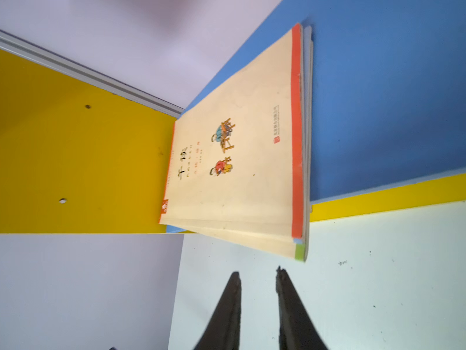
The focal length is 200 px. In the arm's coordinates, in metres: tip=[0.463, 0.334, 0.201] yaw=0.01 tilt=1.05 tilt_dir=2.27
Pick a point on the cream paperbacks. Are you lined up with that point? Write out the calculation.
Cream paperbacks: pixel (240, 170)
Spot straight below the gripper: (384, 255)
Error right in the picture ≈ -0.060 m
Error up in the picture ≈ 0.072 m
Picture right, in the arm's axes = (cos(yaw), sin(yaw)) = (cos(0.01), sin(0.01)) = (1.000, 0.010)
Picture up, in the arm's axes = (-sin(yaw), cos(yaw)) = (-0.010, 1.000)
Move = error right × picture right + error up × picture up = -0.060 × (1.000, 0.010) + 0.072 × (-0.010, 1.000) = (-0.061, 0.071) m
Target = tip + move = (0.463, 0.334) + (-0.061, 0.071) = (0.402, 0.405) m
Distance to move = √((-0.061)² + 0.071²) = 0.094 m
Lined up (within 0.02 m)? 0.094 ≥ 0.02, so no
